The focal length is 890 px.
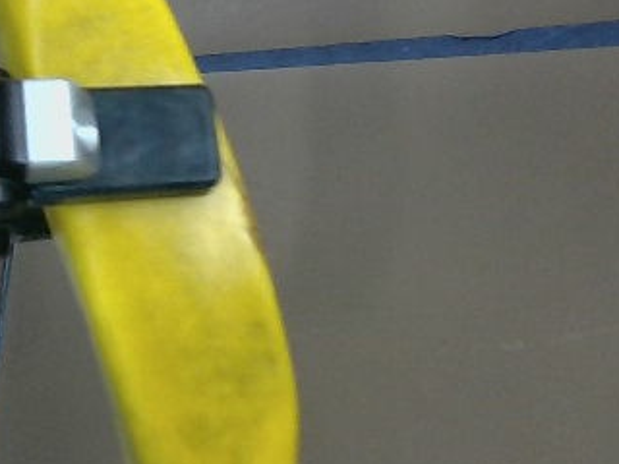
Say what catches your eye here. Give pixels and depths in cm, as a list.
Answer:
- banana (182,343): 15.8 cm

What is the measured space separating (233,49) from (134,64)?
300 millimetres

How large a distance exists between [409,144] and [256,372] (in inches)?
9.47

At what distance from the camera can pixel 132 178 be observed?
15.1cm

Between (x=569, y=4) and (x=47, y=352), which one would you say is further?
(x=47, y=352)

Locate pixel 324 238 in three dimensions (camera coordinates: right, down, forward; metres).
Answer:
(0.006, 0.003, 0.408)

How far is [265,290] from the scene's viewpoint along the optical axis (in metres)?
0.163

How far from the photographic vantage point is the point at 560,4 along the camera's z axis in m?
0.354

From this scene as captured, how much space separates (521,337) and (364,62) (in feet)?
0.460

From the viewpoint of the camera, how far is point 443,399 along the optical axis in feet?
1.206

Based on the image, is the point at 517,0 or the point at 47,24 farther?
the point at 517,0

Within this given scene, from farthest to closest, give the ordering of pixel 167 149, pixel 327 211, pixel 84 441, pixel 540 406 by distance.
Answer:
pixel 84 441, pixel 327 211, pixel 540 406, pixel 167 149

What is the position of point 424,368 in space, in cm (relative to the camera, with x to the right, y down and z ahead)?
(4.7, 5.5, 37.3)

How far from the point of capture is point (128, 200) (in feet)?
0.511

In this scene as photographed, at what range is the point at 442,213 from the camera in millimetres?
375

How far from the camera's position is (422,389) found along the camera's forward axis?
373 millimetres

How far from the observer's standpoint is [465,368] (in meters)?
0.363

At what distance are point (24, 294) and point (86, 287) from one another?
15.63 inches
